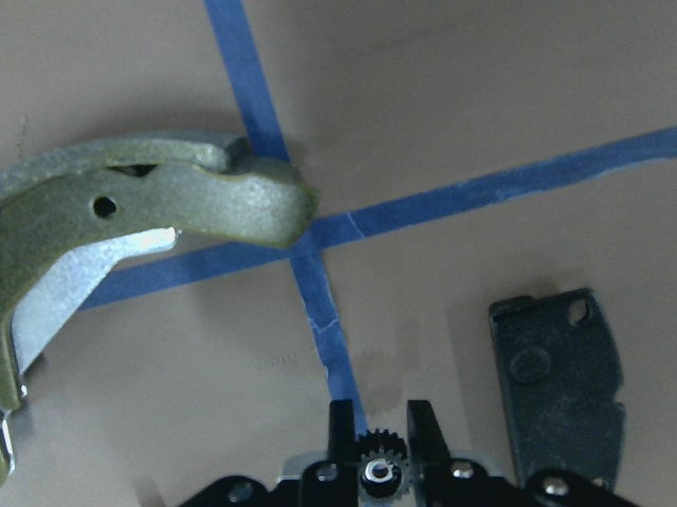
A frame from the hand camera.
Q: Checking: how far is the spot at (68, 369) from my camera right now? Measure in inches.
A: It's about 6.6 inches away.
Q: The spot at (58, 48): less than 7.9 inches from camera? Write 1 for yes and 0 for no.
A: 1
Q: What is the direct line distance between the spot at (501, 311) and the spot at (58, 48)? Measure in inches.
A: Looks like 6.0 inches.
